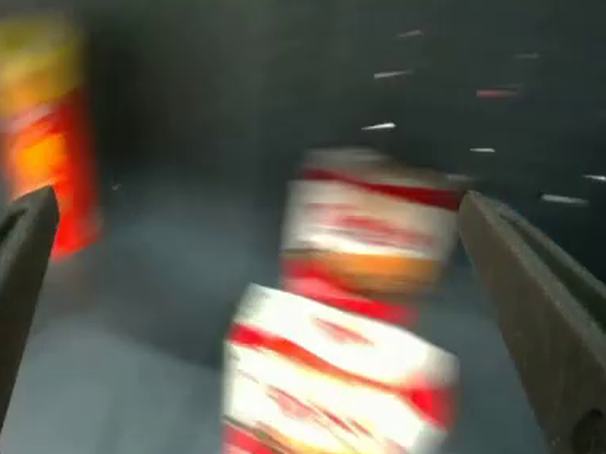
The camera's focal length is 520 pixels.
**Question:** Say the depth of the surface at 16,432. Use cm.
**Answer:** About 36.3 cm

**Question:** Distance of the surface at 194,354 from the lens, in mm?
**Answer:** About 433 mm

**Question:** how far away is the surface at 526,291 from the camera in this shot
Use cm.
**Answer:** About 10.2 cm

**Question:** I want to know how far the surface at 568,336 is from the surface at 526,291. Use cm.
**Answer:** About 1.4 cm

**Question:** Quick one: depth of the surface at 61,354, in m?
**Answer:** About 0.413 m

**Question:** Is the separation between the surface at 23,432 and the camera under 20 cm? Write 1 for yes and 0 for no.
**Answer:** 0

